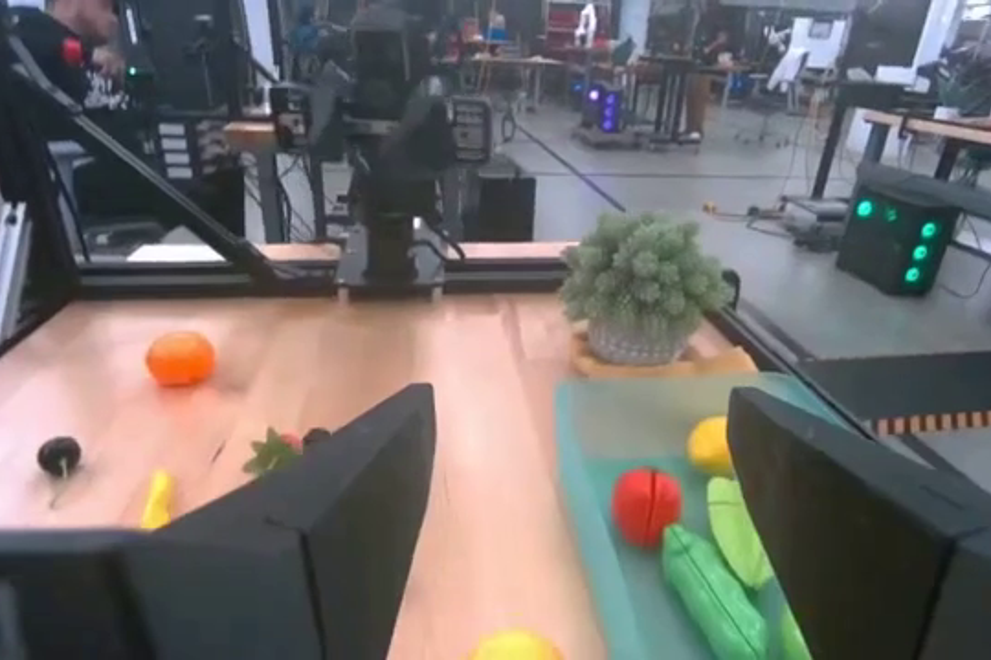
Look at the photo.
Which direction, left or right as seen by the camera, moves the pale green ridged toy located at <725, 615> horizontally farther from the small yellow lemon-like toy located at <166, 483>?
[A] left
[B] right
Answer:
[B] right
In a horizontally flipped copy of this photo, is the small yellow lemon-like toy located at <166, 483> to the left or right of the pale green ridged toy located at <725, 615>?
[A] right
[B] left
Answer:
[A] right
After applying np.flipud to the image, which would appear higher, the red fruit located at <646, 492> or the pale green ridged toy located at <725, 615>?
[A] the red fruit
[B] the pale green ridged toy
Answer:
[B] the pale green ridged toy
